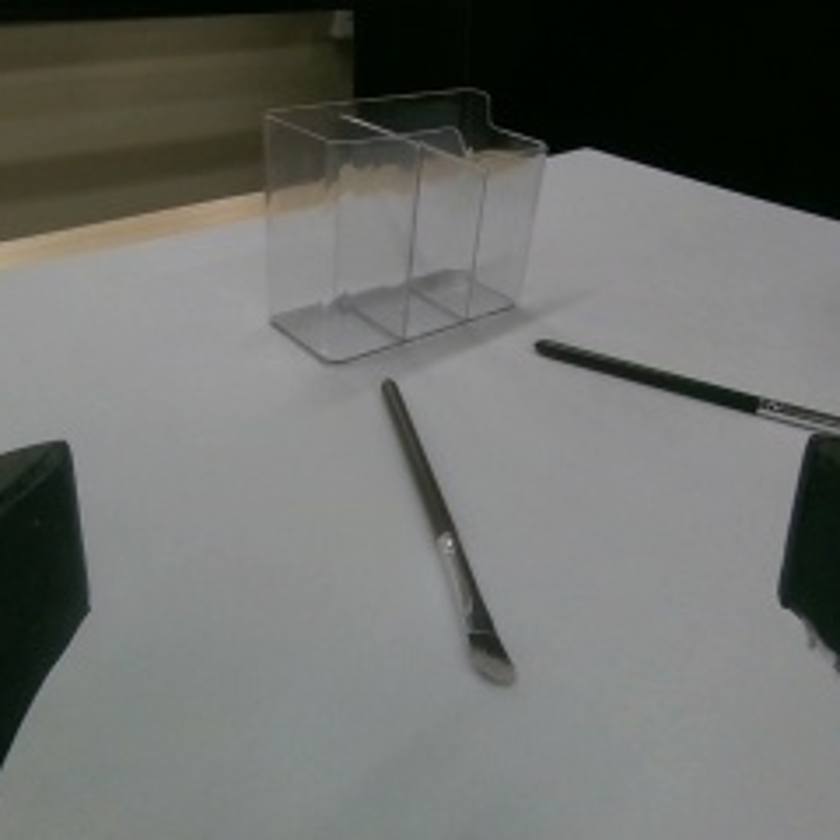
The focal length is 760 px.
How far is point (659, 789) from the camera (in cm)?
18.5
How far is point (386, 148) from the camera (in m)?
0.304
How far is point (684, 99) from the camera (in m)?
1.102
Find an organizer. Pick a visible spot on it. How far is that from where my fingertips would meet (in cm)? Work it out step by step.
Where the fingertips would meet: pixel (422, 470), depth ≈ 11.4 cm
Organizer: pixel (400, 183), depth ≈ 31.6 cm
Forward = object depth − fingertip depth = 31.6 − 11.4 = 20.2 cm
Right of the fingertips ≈ 0.8 cm
Down from the fingertips ≈ -10.6 cm
Distance = √(forward² + right² + down²) = √(20.2² + 0.8² + (-10.6)²) = 22.8 cm
